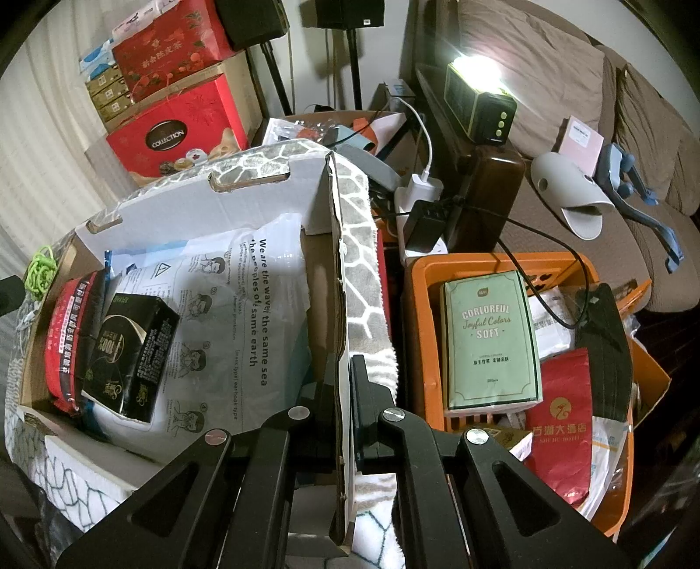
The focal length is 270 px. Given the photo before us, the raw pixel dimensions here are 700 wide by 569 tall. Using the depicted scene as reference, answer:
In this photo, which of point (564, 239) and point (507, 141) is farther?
point (564, 239)

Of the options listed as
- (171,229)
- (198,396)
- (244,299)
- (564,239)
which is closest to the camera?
(198,396)

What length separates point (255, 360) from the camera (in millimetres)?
133

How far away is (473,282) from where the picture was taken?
0.780ft

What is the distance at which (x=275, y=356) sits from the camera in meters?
0.13

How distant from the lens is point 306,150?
261mm

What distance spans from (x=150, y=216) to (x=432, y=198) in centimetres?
38.4

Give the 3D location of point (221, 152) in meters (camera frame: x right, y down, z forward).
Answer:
(-0.293, -0.331, 0.540)

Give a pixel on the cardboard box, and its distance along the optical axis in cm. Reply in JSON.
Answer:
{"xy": [206, 205], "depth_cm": 16.1}

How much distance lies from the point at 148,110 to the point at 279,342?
0.65 metres

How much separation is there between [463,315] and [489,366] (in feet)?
0.18

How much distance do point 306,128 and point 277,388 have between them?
2.110ft

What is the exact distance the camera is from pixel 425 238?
14.31 inches

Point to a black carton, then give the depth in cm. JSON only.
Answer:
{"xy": [131, 346], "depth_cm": 11.5}

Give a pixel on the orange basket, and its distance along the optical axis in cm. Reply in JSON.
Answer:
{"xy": [420, 315], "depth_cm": 22.6}

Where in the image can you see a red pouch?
(560, 438)

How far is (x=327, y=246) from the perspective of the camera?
0.18m

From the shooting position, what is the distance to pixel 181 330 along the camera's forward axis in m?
0.14

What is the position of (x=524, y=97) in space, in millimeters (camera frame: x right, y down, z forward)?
(460, -490, 431)

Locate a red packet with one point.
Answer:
(66, 333)

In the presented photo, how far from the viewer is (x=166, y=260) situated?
0.18 metres

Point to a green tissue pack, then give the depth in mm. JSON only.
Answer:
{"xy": [490, 342], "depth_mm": 202}
